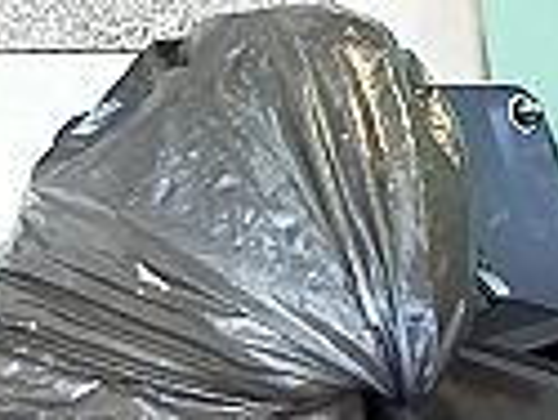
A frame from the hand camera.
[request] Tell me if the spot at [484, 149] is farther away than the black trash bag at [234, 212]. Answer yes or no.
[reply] yes
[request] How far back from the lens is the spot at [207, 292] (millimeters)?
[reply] 133 mm
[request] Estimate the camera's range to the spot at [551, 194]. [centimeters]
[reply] 55 cm
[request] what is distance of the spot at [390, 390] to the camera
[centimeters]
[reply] 12 cm
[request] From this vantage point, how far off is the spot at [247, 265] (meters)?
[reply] 0.13 m
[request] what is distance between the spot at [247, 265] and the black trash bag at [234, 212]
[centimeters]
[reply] 2 cm
